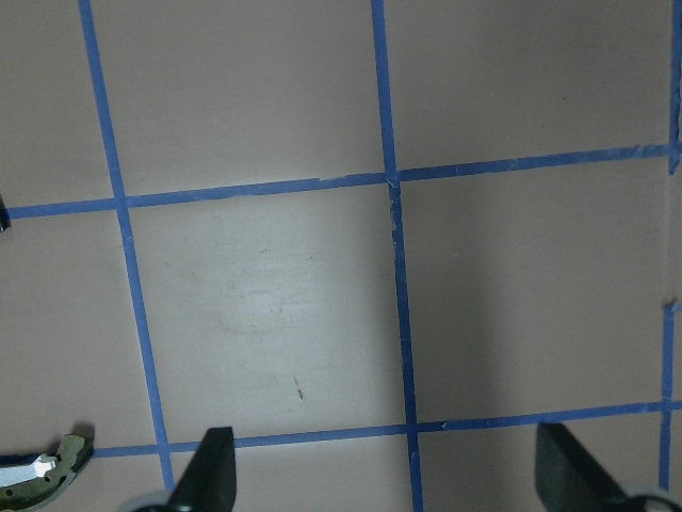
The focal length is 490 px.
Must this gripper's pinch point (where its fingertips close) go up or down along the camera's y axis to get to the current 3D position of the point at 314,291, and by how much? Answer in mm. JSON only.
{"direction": "up", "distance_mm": 25}

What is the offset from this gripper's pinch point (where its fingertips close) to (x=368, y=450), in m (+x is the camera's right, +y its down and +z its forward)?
(0.010, 0.129, 0.313)

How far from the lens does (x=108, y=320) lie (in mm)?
451

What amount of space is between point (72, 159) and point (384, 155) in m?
0.268

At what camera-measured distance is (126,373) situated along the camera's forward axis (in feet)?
1.512

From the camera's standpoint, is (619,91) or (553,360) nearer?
(619,91)

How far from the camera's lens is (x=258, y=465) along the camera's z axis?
0.477 m

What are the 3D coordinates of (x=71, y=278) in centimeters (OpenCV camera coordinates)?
(-24.7, 2.1, 44.4)

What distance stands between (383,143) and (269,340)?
205 mm

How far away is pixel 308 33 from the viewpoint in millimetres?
404

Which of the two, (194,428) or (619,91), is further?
(194,428)

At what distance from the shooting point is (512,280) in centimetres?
44.1

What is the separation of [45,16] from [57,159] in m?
0.116

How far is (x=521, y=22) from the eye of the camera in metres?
0.401

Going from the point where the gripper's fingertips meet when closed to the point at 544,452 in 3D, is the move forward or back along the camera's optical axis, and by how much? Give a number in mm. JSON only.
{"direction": "back", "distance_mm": 21}

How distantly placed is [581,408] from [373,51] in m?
0.373

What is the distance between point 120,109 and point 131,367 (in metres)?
0.232

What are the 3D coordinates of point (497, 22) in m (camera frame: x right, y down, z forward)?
(0.123, -0.189, 0.401)

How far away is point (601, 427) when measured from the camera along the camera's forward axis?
0.466 m

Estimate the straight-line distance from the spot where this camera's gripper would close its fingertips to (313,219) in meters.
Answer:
0.289

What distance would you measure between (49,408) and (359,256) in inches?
12.95

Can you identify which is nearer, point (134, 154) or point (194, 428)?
point (134, 154)

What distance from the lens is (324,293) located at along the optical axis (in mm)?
445

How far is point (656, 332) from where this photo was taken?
0.448 meters

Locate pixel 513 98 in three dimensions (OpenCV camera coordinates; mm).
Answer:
(140, -131, 412)
